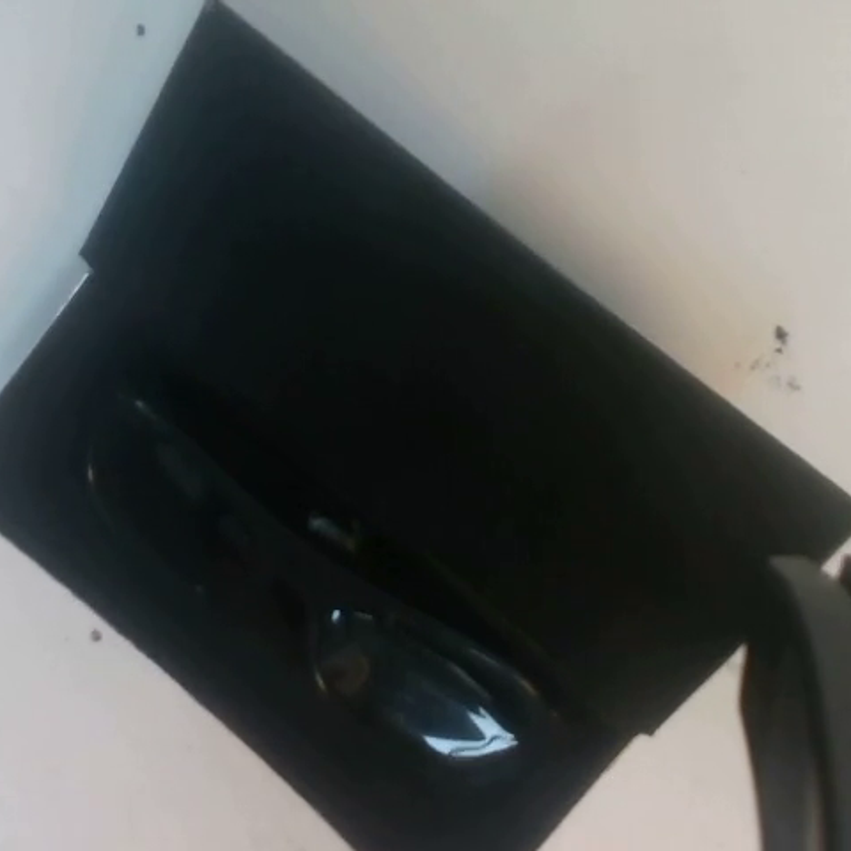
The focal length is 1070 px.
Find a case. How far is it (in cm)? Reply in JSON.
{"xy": [449, 444], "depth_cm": 24.7}
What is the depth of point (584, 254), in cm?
27.8
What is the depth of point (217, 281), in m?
0.261
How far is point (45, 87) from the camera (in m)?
0.306
